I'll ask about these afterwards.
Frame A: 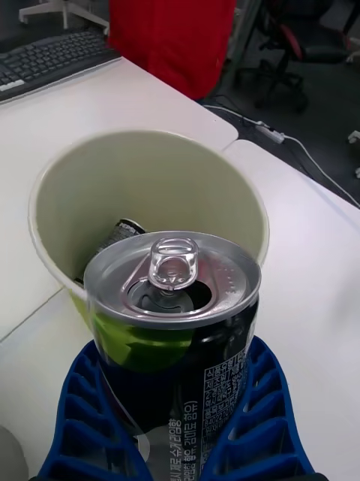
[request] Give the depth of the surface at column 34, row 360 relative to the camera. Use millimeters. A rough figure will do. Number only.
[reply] 376
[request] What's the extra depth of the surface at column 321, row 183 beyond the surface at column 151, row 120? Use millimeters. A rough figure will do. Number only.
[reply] 1294
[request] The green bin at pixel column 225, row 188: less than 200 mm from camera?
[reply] No.
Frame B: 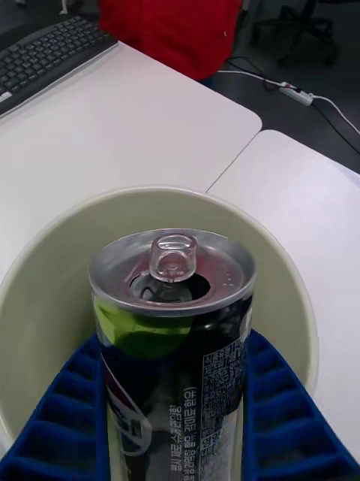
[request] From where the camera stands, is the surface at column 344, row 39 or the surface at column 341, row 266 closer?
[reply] surface at column 341, row 266
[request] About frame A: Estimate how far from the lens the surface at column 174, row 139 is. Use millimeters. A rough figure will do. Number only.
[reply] 315
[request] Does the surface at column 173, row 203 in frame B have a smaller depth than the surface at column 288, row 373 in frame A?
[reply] Yes.
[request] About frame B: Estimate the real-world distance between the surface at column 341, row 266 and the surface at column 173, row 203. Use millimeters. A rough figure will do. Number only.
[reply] 355
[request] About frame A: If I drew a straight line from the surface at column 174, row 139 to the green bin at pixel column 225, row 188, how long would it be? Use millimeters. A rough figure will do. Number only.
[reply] 76
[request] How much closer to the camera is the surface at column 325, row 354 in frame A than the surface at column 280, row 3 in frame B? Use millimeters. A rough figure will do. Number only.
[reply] 1911
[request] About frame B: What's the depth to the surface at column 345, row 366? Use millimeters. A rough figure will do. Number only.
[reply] 398
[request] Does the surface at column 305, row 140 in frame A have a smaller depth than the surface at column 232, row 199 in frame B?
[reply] No.
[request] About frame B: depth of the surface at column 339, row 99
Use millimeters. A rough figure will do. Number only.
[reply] 1964
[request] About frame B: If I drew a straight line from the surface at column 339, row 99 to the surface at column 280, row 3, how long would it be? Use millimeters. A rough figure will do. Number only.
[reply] 1076
